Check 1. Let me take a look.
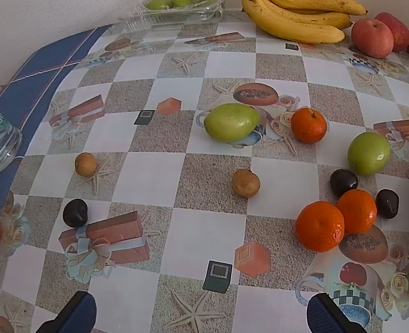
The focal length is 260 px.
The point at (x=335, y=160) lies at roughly 237mm from the camera.
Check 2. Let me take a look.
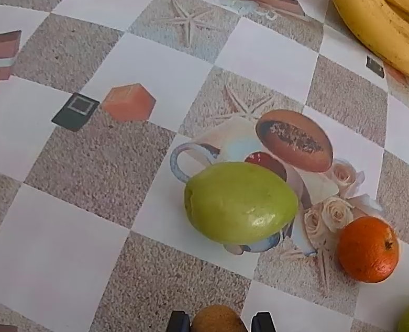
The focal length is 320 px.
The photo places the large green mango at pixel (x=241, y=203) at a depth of 136mm.
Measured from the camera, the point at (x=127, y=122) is 181mm away.
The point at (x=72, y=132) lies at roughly 173mm from the camera.
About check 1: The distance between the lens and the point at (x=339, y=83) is 295mm.
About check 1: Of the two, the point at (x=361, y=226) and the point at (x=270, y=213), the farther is the point at (x=270, y=213).
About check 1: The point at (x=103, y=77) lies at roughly 361mm from the camera.
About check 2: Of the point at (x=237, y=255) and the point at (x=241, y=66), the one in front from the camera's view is the point at (x=237, y=255).
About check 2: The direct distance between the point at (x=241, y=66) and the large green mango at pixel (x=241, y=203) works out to 118mm.
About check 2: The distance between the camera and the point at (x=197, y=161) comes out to 178mm.
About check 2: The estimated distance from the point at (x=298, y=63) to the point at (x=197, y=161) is 117mm.
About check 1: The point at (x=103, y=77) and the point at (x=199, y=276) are 324mm apart.
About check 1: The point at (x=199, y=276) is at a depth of 192mm.
